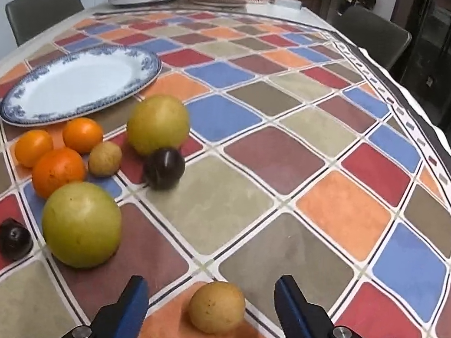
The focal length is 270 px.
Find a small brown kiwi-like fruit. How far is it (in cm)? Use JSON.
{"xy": [216, 306], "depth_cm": 12.1}
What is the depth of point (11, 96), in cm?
26.0
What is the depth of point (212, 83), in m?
0.30
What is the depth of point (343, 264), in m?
0.16
